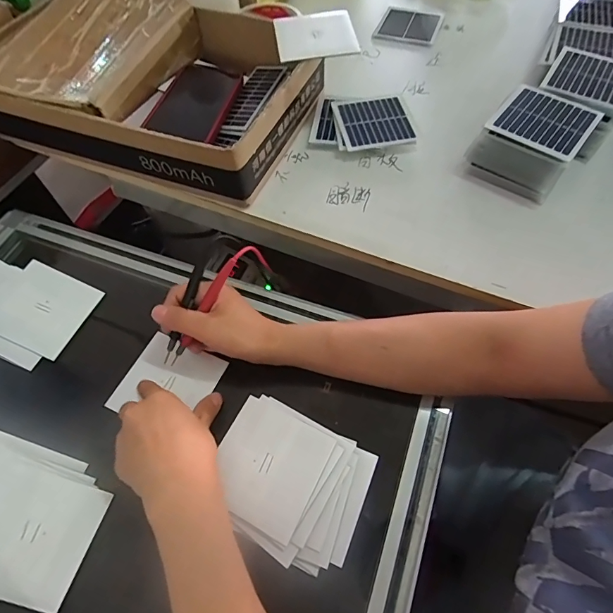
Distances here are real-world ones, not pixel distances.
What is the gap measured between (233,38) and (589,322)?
1.700 ft

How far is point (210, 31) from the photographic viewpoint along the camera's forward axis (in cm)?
53.8

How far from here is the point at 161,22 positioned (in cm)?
49.3

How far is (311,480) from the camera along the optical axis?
13.64 inches

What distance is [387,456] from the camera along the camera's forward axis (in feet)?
2.003

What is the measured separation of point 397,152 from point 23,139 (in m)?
0.461

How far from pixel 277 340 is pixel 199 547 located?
0.566 feet

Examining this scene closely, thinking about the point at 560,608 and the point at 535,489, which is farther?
the point at 535,489

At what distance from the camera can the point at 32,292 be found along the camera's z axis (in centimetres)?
46.3

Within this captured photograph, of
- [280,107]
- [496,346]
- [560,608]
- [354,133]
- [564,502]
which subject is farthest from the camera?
[354,133]

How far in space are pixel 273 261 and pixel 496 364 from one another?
0.367m

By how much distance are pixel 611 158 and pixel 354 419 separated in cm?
45.1

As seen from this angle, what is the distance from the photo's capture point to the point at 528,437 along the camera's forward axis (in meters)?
0.565

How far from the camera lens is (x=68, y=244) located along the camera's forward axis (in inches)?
20.91

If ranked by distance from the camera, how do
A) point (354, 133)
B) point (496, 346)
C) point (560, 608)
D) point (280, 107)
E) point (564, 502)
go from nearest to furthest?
1. point (560, 608)
2. point (564, 502)
3. point (496, 346)
4. point (280, 107)
5. point (354, 133)

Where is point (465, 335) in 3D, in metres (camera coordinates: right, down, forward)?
(0.135, 0.024, 0.355)

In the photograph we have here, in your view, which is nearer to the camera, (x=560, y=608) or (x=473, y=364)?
(x=560, y=608)

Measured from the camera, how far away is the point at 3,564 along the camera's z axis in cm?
32.8

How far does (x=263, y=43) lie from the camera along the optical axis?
0.519 m

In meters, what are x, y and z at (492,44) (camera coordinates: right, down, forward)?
(0.305, -0.430, 0.685)

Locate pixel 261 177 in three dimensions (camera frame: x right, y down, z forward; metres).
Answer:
(-0.049, -0.139, 0.450)

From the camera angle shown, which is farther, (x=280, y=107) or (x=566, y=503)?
(x=280, y=107)

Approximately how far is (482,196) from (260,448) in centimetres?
34.9
